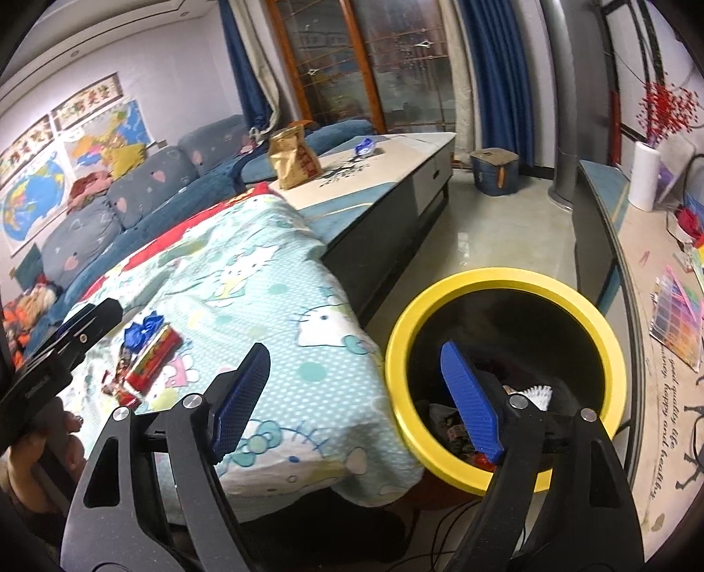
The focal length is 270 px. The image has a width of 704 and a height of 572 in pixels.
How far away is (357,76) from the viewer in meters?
1.966

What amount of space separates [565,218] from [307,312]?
157.3cm

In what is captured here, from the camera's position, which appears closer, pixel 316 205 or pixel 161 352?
pixel 161 352

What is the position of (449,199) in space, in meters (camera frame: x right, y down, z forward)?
(0.609, -0.504, 1.561)

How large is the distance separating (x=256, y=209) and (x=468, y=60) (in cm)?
175.5

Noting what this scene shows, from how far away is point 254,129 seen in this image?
89.89 inches

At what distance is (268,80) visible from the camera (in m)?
2.067

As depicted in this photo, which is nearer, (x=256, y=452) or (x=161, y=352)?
(x=256, y=452)

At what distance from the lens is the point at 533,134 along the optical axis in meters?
1.321

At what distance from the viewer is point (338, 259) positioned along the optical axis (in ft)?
2.300

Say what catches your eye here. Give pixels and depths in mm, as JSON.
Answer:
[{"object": "yellow-rimmed bin", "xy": [572, 293], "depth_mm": 254}]

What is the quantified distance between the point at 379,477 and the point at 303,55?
3070 millimetres

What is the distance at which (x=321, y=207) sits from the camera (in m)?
0.837

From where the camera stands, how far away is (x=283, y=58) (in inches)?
79.19

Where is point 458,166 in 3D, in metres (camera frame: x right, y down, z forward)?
(0.804, -0.858, 1.804)

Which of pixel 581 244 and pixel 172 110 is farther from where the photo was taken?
pixel 172 110

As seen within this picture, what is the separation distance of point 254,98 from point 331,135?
1158 mm

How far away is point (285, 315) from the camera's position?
27.0 centimetres
